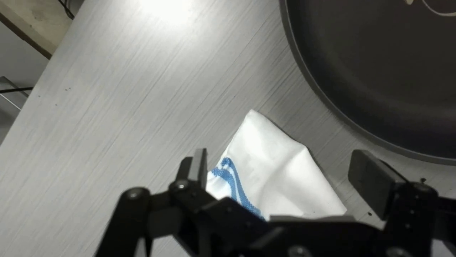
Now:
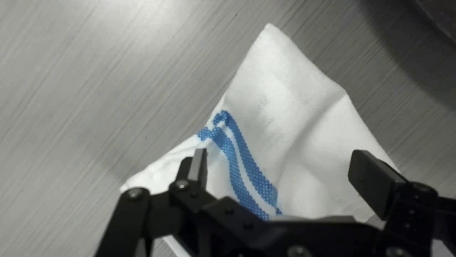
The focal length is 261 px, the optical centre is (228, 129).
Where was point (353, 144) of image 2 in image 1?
[310, 180]
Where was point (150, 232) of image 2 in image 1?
on the gripper
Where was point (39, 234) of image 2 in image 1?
hidden
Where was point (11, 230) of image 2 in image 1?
[96, 227]
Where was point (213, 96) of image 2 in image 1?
[221, 146]
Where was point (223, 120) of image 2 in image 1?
[227, 164]
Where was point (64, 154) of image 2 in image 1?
[128, 181]
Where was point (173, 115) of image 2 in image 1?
hidden
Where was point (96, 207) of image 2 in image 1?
hidden
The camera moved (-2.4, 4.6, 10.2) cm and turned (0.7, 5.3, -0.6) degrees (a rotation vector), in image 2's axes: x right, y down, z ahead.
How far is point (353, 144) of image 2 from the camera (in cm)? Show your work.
Same point in image 1: (310, 180)
Lens distortion: small
Without the rotation = (310, 180) rotated by (-0.7, -5.3, 0.6) degrees = (284, 183)
Parallax in x = 284 - 353 = -69 px
Pixels from centre = 284 - 228 = 56 px
Depth = (focal length · move right - pixels from centre · move ahead) / parallax = (261 · (-2.4) - 56 · 10.2) / (-69) = (-626.4 - 571.2) / (-69) = -1197.6 / (-69) = 17.4 cm
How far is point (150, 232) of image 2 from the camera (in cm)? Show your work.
Same point in image 1: it moves with the camera, so can't triangulate
Depth ≈ 11.1 cm
